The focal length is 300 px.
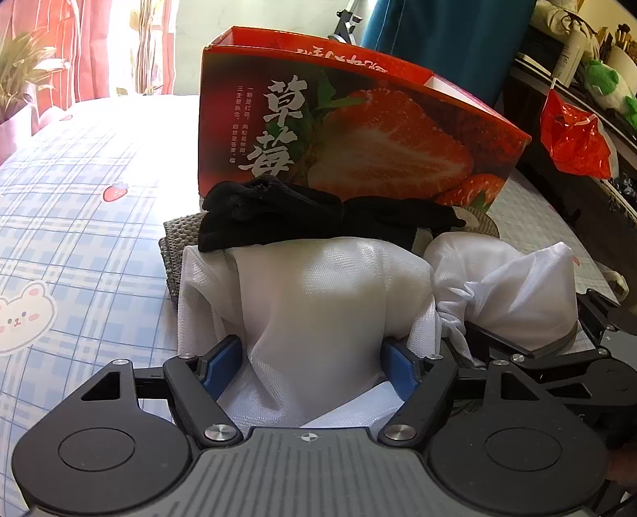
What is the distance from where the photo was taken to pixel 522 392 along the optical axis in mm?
68

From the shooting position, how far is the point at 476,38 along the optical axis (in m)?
0.391

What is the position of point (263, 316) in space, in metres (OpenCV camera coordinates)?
(-0.024, 0.025, 0.131)

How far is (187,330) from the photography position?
0.446 feet

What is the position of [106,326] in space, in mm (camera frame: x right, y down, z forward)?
(-126, 39, 146)

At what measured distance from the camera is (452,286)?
15.9 centimetres

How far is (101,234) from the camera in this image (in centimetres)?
18.9

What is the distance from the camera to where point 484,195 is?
0.944 ft

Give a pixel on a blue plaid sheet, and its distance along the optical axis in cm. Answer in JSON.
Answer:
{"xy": [84, 223], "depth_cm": 19.1}

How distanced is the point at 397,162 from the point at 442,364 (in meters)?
0.194

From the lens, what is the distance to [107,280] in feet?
0.545

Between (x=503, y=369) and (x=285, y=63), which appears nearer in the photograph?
(x=503, y=369)

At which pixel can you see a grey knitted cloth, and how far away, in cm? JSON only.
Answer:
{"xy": [171, 249], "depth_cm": 15.9}

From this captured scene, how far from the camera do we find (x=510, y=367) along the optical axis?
0.079 metres

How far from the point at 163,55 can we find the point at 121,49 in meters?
0.250

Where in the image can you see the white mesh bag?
[324,305]

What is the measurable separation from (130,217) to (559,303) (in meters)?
0.308

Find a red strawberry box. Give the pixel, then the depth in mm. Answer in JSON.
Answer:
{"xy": [377, 134], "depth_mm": 222}

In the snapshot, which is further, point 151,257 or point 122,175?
point 122,175

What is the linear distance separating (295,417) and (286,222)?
92 mm

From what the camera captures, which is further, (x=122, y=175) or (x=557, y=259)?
(x=122, y=175)
